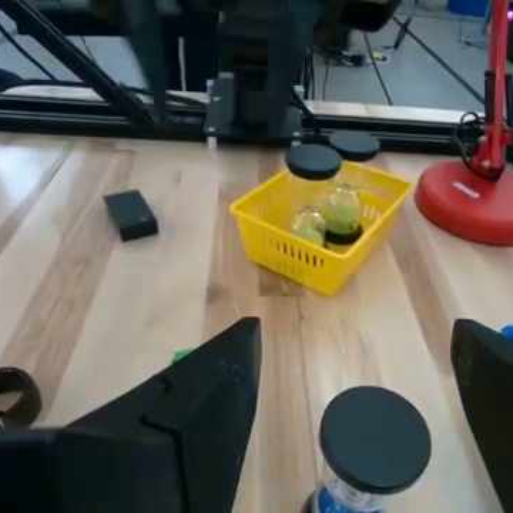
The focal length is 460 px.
Input: the yellow basket located at column 315, row 265 less than 200 millimetres from the end effector fingertips
A. Yes
B. No
Output: B
